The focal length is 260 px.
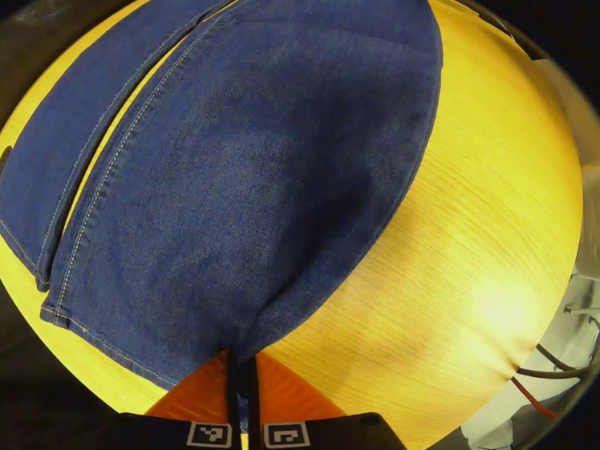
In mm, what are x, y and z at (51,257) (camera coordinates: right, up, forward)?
(-198, -23, 133)

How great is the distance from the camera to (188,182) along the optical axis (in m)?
0.13

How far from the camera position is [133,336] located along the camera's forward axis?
118mm

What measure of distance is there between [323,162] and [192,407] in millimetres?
132

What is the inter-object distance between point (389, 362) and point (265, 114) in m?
0.16

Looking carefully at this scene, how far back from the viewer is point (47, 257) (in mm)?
131

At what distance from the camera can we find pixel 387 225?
0.12 metres

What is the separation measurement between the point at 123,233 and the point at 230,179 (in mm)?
75

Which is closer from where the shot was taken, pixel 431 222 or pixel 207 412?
pixel 207 412

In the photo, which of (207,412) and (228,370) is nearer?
(207,412)

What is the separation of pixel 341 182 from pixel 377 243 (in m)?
0.04

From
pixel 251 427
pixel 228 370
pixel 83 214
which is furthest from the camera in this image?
pixel 83 214

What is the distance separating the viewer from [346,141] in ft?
0.40

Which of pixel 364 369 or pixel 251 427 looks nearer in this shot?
pixel 251 427

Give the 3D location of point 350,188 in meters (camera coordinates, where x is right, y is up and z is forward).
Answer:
(0.025, 0.020, 0.120)

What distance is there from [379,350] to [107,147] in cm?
22.4

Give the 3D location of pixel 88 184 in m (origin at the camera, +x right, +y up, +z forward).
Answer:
(-0.145, 0.039, 0.134)

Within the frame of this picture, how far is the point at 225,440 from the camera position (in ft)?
0.15

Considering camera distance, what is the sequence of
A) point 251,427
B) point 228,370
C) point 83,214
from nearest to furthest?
point 251,427
point 228,370
point 83,214

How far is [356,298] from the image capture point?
11.7 cm

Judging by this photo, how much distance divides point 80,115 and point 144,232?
0.15 metres

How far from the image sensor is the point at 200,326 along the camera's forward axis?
0.385 feet

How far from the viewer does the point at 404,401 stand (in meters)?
0.11
